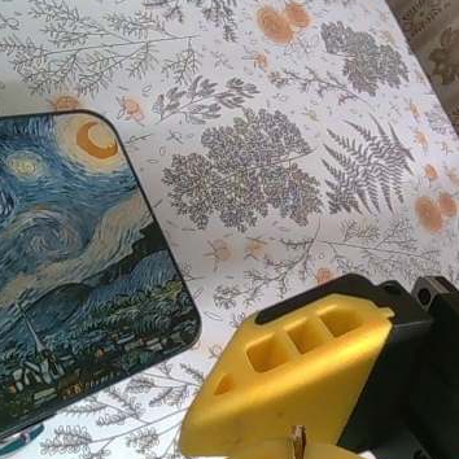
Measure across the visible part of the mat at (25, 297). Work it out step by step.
Actual span ≈ 13.3 cm
Endpoints: (10, 118), (36, 422)
Span in the image = √((36 − 10)² + (422 − 118)²) = 305 px
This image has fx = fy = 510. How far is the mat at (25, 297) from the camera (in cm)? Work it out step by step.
Depth = focal length × actual span / span in the image = 510 × 13.3 / 305 = 22.2 cm
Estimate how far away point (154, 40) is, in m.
0.384
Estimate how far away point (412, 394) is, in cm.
16.4
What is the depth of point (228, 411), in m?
0.127
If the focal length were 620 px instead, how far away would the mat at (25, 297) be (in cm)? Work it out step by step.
Depth = focal length × actual span / span in the image = 620 × 13.3 / 305 = 27.0 cm
